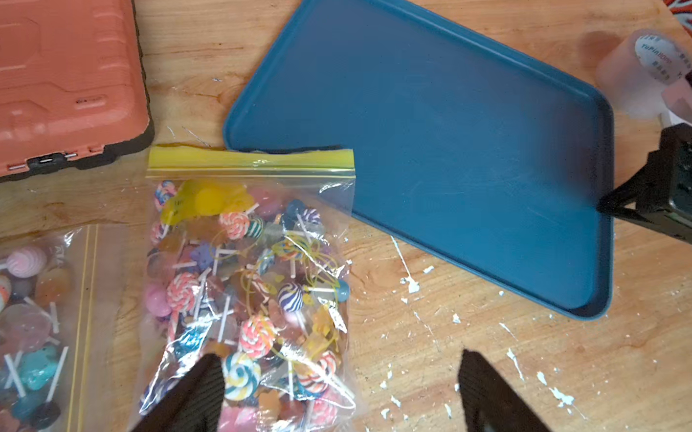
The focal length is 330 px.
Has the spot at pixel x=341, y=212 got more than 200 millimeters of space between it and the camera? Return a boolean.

True

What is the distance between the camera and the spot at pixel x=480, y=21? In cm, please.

41.4 centimeters from the camera.

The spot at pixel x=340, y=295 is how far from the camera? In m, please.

The depth is 0.259 meters.

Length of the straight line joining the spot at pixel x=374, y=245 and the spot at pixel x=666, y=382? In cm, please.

Around 27.5 centimeters.

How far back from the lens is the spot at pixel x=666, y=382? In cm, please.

Roughly 30.6 centimeters from the viewpoint.

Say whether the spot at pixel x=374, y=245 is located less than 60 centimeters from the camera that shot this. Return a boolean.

True

